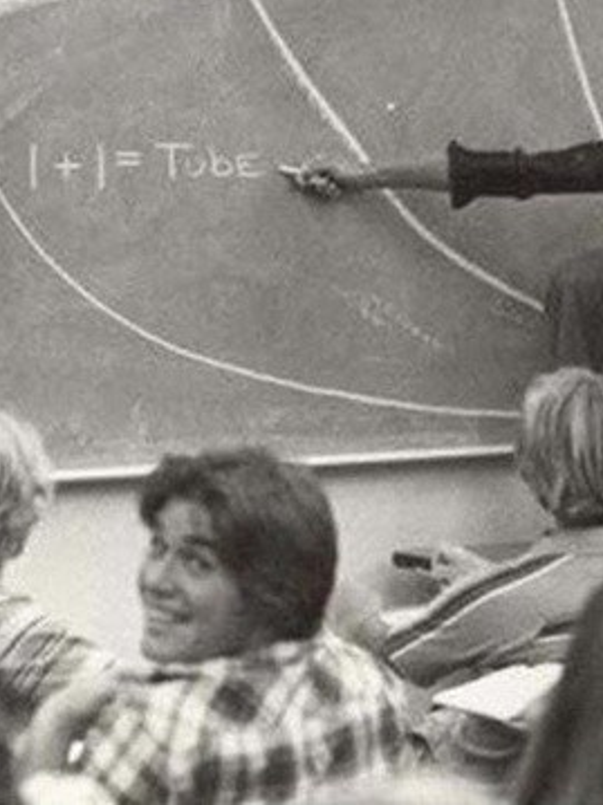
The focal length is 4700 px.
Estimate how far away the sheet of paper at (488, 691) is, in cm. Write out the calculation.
Opposite edges: (431, 700), (550, 691)
Actual size ≈ 15.4 cm
Size in the image = sqrt((550 - 431)^2 + (700 - 691)^2) = 119 px
Depth = focal length * actual size / size in the image = 4700 * 15.4 / 119 = 608.2 cm
